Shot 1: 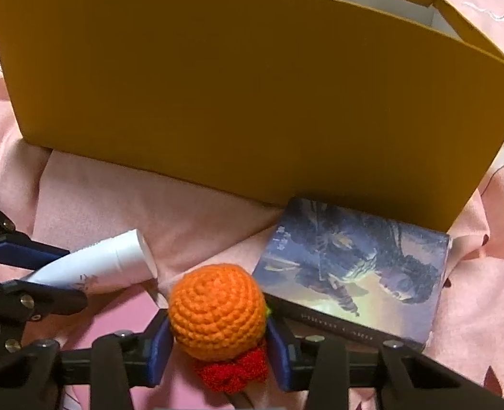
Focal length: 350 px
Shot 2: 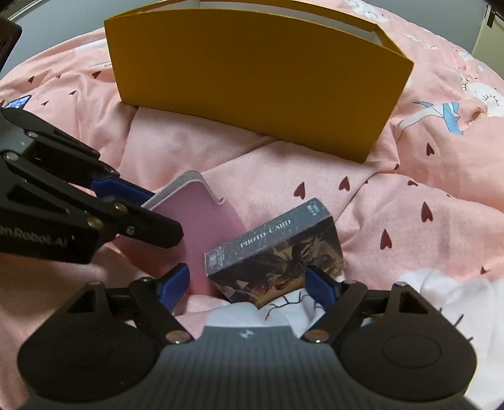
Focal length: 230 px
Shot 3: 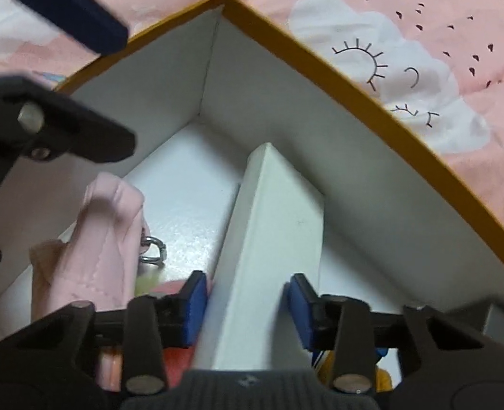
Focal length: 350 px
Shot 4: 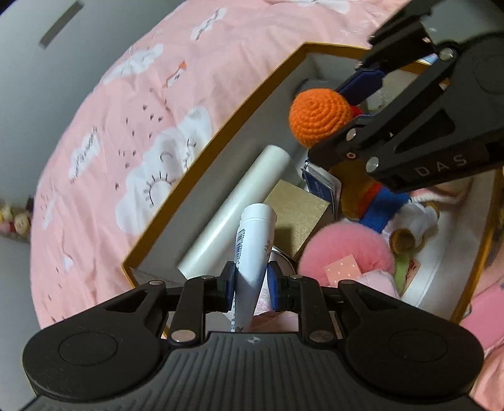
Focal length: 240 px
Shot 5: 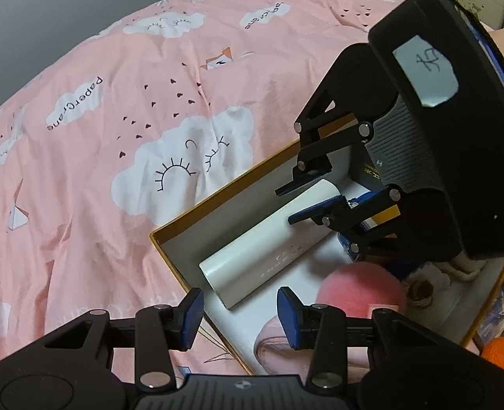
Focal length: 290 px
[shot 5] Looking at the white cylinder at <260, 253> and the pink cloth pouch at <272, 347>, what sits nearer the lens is the pink cloth pouch.
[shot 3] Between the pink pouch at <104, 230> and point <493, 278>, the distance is 0.210 m.
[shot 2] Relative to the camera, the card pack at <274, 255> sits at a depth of 0.137 m.
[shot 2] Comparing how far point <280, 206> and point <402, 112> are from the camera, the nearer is point <280, 206>.
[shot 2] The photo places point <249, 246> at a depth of 0.135 m.
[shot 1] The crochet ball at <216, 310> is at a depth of 0.125 m.
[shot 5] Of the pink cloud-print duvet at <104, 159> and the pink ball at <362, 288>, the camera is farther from the pink cloud-print duvet.
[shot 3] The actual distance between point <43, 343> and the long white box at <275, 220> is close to 0.118 m.
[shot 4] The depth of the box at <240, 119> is 0.201 m.
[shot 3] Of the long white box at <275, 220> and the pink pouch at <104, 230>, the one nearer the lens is the pink pouch.
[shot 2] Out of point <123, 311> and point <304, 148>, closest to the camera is point <123, 311>.
